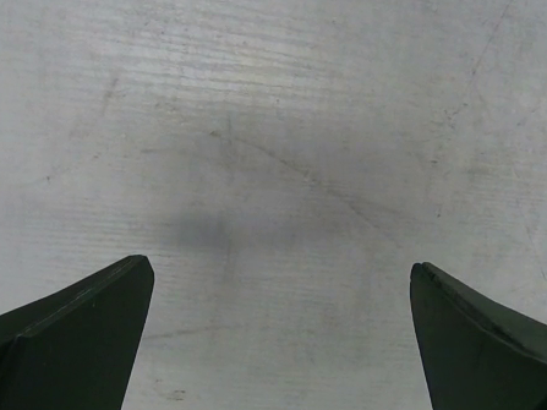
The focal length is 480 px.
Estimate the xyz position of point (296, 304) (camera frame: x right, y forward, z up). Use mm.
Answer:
(12, 235, -49)

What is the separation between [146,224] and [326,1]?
12.7cm

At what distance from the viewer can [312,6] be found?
209mm

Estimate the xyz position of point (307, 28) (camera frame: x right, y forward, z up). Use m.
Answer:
(0.015, 0.211, 0.077)

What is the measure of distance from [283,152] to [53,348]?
0.145 metres

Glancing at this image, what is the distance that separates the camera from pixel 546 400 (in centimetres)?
6.6

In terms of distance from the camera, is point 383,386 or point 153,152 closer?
point 153,152

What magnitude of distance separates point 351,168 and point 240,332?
9.6cm

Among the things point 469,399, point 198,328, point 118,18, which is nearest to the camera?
point 469,399

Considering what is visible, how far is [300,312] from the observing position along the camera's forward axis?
0.235 metres

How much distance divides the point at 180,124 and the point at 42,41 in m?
0.065

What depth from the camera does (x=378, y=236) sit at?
0.230 meters

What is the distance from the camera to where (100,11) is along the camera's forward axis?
8.05 inches

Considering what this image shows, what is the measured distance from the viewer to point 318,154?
221 mm

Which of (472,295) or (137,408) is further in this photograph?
(137,408)

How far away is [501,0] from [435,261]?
124 millimetres

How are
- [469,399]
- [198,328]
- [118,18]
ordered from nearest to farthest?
[469,399]
[118,18]
[198,328]

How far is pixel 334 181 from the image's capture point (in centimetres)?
22.4

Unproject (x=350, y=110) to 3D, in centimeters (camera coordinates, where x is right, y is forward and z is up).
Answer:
(3.5, 21.8, 4.3)

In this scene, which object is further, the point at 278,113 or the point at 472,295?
the point at 278,113

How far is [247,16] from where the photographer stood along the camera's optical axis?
20.8cm

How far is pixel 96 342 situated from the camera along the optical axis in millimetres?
112

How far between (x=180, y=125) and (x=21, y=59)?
70mm
